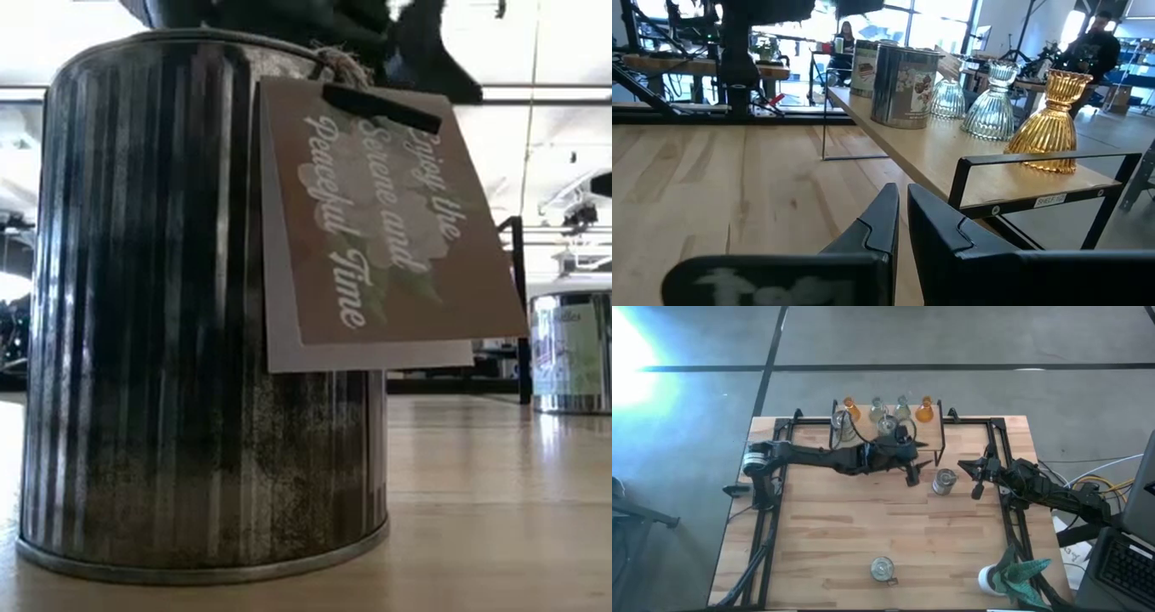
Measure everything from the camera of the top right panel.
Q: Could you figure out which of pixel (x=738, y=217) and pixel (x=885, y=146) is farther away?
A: pixel (x=738, y=217)
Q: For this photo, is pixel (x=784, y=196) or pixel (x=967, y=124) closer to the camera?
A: pixel (x=967, y=124)
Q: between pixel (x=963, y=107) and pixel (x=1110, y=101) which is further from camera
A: pixel (x=1110, y=101)
